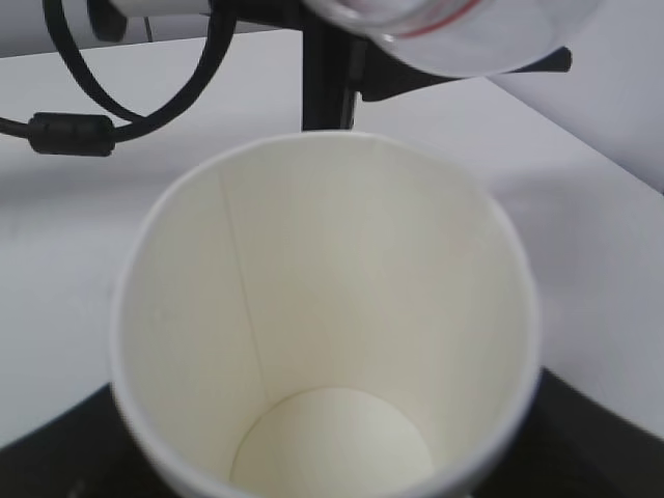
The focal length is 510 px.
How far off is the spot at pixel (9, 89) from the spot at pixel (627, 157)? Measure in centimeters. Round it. Roughly 58 centimeters in a straight line.
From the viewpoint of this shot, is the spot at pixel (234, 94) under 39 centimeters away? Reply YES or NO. NO
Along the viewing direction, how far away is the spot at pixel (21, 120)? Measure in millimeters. It's 466 millimeters away.
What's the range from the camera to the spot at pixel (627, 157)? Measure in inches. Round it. 16 inches from the camera.
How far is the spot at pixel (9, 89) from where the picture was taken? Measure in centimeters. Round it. Close to 52 centimeters.
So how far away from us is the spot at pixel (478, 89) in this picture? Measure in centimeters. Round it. The spot at pixel (478, 89) sits about 52 centimeters away.
